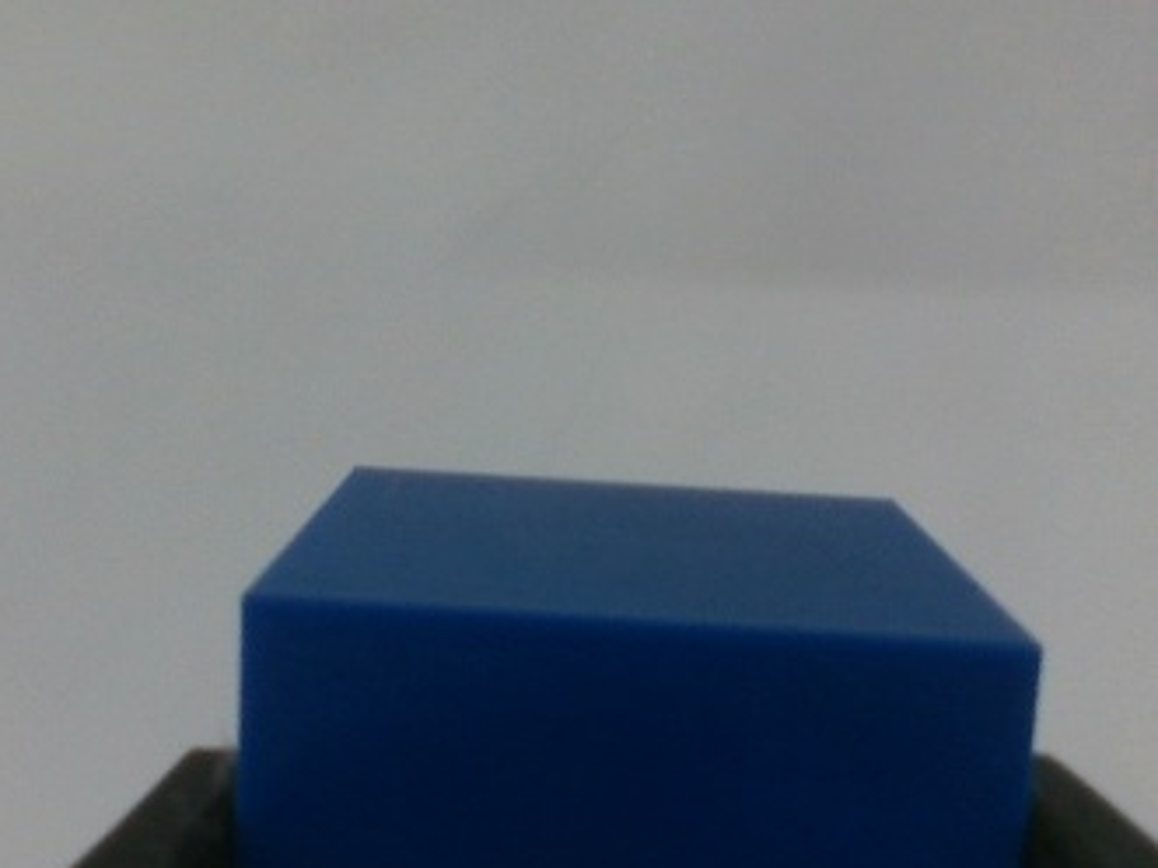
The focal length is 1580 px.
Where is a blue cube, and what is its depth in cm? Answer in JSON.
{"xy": [638, 708], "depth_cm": 11.1}
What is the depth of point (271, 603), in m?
0.11
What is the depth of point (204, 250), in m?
0.25
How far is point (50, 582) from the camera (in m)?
0.26
